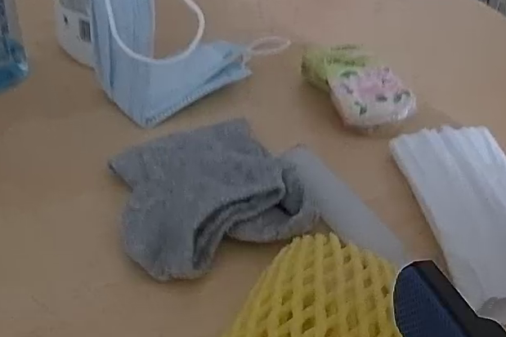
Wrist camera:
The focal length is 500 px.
grip width for the grey sock (mm) ... 84
closer to viewer the floral sponge vs the translucent strip ... translucent strip
camera depth of the grey sock (mm) ... 217
